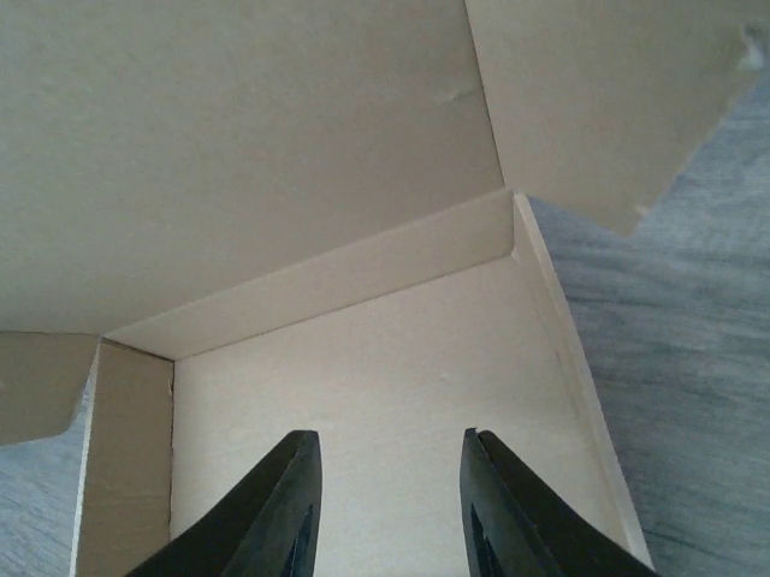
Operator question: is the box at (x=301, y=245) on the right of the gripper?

no

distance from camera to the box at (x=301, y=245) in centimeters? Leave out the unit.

21.6

